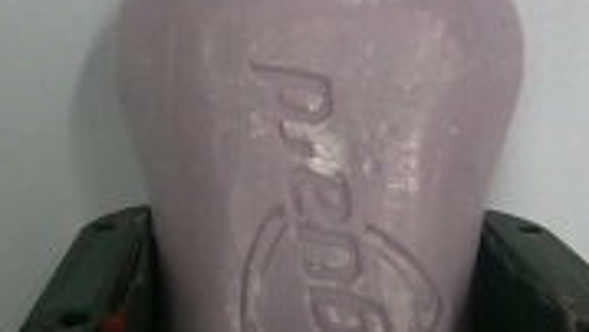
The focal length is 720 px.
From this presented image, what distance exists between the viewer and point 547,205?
0.380 ft

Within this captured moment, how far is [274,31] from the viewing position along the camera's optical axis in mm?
72

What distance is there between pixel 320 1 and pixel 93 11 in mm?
50

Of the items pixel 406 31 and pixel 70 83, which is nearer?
pixel 406 31

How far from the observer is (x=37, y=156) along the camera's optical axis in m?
0.109

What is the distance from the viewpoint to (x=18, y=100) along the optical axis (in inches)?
4.27

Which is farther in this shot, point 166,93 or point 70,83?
point 70,83

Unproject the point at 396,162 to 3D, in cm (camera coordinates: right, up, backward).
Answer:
(1.0, 0.0, -7.2)

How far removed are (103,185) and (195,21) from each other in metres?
0.046

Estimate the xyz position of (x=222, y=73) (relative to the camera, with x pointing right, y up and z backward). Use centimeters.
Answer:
(-0.7, 0.9, -7.1)

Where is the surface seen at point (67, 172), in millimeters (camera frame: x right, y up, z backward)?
(-35, -1, -109)

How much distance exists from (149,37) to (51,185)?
4.4 centimetres

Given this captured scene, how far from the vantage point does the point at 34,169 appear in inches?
4.29

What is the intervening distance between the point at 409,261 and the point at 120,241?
34 millimetres

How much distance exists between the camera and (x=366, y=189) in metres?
0.071

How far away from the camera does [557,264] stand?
8.1 centimetres

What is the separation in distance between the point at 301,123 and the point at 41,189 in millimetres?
56

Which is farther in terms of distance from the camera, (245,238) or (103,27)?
(103,27)

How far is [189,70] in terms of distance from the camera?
0.072 meters

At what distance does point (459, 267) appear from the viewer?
0.076 m
